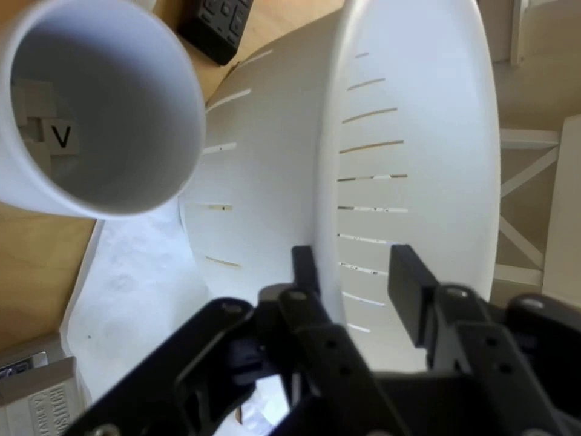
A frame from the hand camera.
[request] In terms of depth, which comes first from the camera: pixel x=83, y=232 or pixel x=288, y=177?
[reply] pixel x=288, y=177
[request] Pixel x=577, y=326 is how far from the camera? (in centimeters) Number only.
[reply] 11.2
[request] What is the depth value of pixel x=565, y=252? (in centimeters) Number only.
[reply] 98.2
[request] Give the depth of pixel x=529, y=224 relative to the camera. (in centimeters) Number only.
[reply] 104.5
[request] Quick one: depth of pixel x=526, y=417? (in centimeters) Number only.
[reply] 7.5
